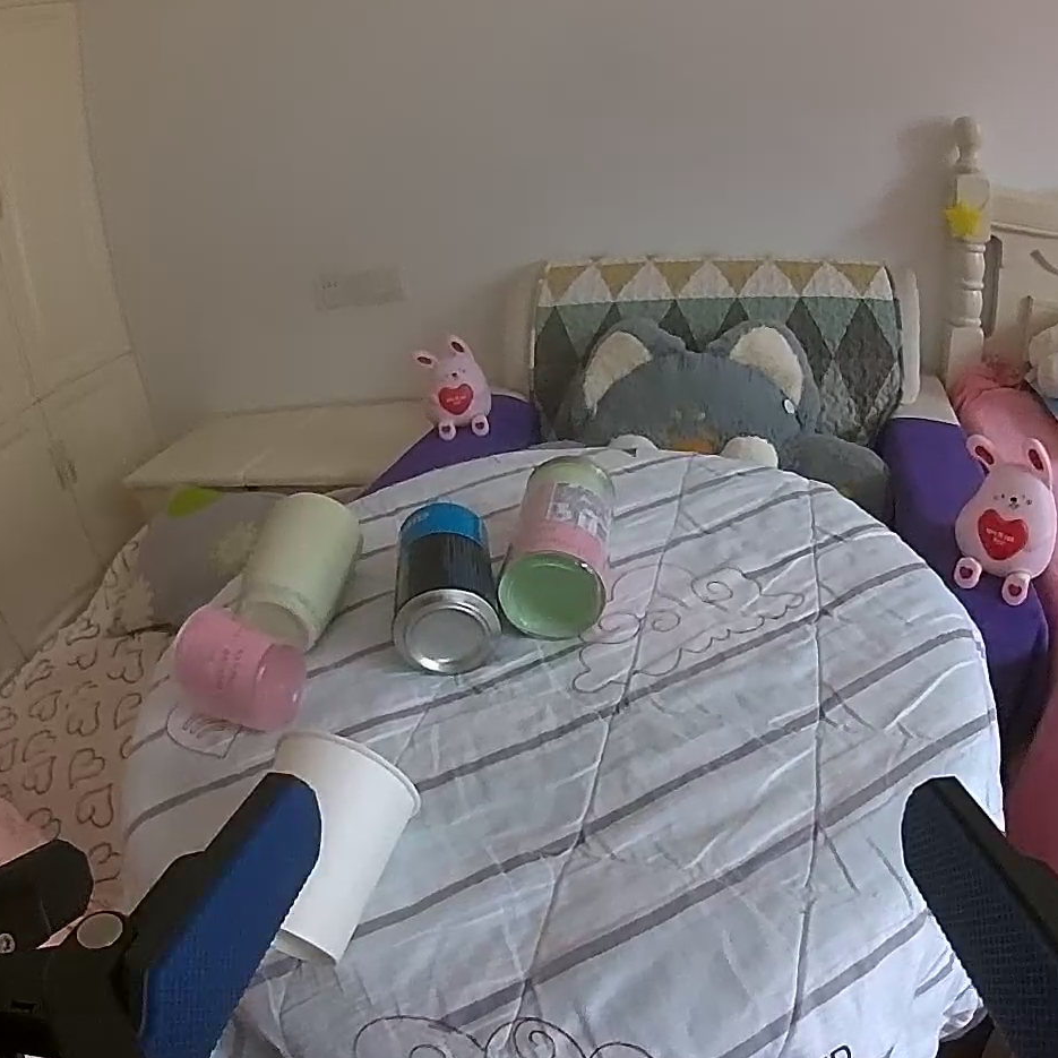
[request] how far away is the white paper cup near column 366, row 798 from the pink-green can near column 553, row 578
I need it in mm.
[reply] 185
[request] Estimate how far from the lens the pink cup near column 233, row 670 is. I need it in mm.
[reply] 357
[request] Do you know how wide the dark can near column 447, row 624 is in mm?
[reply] 59
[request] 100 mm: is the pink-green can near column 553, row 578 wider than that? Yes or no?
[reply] No
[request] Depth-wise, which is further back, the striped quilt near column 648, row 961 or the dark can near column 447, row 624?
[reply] dark can
